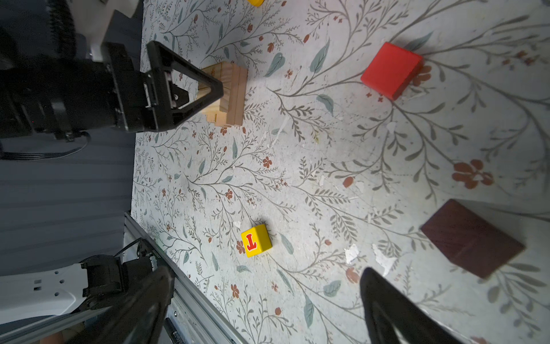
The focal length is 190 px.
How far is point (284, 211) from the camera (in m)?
0.228
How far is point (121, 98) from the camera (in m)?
0.157
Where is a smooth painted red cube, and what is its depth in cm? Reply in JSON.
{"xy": [396, 65], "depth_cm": 14.5}
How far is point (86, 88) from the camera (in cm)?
15.8
